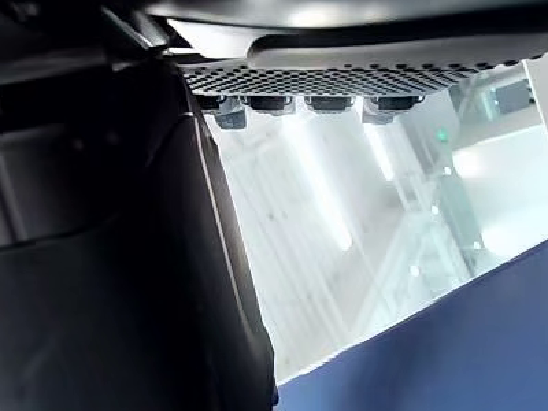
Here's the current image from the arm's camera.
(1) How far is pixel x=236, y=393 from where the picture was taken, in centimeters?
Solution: 7.2
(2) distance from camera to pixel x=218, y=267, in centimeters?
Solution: 7.4
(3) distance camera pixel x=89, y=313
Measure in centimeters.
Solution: 5.4
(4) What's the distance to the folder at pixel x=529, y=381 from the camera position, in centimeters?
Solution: 14.6
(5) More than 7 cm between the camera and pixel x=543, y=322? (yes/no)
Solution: Yes.
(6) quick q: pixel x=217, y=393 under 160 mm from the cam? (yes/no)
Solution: Yes.
